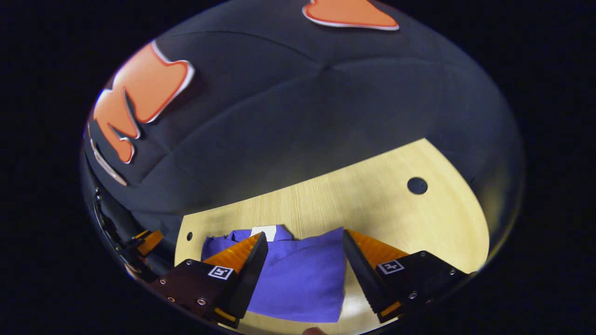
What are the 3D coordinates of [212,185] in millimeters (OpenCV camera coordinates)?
(-265, 48, 401)

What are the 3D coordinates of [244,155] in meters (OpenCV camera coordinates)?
(-0.123, -0.041, 0.320)

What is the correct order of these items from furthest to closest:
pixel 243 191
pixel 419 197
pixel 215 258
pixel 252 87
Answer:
pixel 243 191 > pixel 419 197 > pixel 252 87 > pixel 215 258

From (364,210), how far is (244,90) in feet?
1.129

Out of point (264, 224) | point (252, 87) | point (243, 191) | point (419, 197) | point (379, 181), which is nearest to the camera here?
point (252, 87)

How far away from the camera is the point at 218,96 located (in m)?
0.186

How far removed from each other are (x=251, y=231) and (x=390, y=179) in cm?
39.3

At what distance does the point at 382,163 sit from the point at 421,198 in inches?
6.13

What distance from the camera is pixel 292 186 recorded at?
1.435 feet

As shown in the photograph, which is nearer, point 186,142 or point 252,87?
point 252,87

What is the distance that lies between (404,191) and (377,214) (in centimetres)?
8.9

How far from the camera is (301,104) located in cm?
23.2

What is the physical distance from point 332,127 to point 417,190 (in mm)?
249

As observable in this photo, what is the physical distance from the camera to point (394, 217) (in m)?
0.245

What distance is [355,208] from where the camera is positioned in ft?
1.003

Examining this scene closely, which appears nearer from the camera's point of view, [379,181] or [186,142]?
[186,142]

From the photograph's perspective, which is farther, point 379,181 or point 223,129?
point 379,181

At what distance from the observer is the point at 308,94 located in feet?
0.706

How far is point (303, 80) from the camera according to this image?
19.1 cm

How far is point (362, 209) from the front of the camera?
0.296 meters

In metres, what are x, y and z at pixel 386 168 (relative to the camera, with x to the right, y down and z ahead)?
(0.225, -0.010, 0.339)

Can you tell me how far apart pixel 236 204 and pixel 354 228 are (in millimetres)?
397

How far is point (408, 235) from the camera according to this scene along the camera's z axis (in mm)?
203
